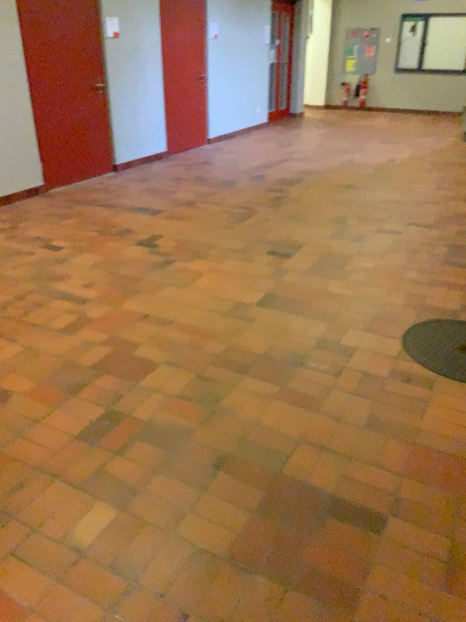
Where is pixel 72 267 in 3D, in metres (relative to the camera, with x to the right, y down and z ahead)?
(-1.14, -0.26, 3.73)

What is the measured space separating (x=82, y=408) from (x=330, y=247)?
2487mm

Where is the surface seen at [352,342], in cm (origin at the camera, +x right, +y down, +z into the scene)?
(65, 21, 281)

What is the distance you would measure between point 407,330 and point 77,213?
3.30 m

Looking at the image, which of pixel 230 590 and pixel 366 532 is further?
pixel 366 532

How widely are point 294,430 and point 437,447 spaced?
0.57 metres

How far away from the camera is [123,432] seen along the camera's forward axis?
7.01ft

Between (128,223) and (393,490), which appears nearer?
(393,490)

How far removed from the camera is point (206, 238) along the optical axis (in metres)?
4.31

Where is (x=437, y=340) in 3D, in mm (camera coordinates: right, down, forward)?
(1119, 196, 2842)

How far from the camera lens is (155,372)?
2543 mm

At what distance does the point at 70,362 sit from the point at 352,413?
139cm

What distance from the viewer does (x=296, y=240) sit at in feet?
14.0

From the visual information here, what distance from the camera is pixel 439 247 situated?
4129 millimetres

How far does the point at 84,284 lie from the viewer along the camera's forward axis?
3.46m

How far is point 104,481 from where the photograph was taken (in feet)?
6.21

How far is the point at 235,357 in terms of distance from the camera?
2668 millimetres

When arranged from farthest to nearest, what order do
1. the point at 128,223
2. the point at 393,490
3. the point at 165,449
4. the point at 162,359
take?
1. the point at 128,223
2. the point at 162,359
3. the point at 165,449
4. the point at 393,490

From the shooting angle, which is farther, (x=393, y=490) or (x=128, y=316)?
(x=128, y=316)

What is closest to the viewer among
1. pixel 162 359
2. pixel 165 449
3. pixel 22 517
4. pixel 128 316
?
pixel 22 517

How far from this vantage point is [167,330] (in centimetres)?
291

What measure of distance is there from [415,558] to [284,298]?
1873mm

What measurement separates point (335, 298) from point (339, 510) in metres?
1.69
